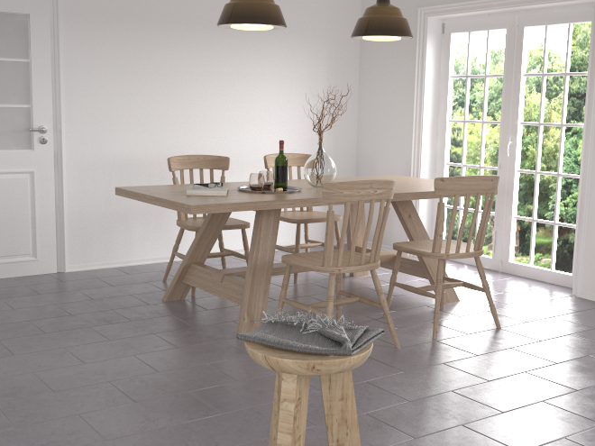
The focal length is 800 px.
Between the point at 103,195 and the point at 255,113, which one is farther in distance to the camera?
the point at 255,113

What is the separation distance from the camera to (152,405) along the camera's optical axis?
11.0ft

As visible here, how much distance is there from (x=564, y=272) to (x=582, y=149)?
0.91m

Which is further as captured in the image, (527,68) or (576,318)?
(527,68)

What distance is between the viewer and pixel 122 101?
6043mm

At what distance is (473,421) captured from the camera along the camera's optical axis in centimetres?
326

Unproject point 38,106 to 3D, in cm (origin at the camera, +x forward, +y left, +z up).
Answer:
(570, 184, 83)

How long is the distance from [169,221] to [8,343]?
237 centimetres

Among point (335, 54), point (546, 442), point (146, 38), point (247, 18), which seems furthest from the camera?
point (335, 54)

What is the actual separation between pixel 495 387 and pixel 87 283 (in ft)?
10.1

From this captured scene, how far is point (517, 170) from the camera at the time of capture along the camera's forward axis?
6132 millimetres

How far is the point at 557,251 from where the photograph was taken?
5888 mm

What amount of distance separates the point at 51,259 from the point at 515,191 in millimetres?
3539

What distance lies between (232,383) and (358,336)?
112 centimetres

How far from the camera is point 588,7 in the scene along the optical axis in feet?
18.2

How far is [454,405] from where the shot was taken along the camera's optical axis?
3.42 m

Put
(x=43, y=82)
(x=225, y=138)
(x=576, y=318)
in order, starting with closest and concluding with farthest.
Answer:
(x=576, y=318), (x=43, y=82), (x=225, y=138)

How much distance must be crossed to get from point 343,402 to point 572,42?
3.95 m

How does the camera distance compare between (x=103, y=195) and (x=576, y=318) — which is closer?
(x=576, y=318)

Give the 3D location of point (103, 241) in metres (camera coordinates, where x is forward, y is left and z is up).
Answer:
(6.10, 1.48, -0.14)

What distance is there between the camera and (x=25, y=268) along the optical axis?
19.0 ft

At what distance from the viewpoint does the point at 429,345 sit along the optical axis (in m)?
4.29

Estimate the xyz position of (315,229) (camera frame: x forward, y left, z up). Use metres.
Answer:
(7.25, -0.17, -0.06)
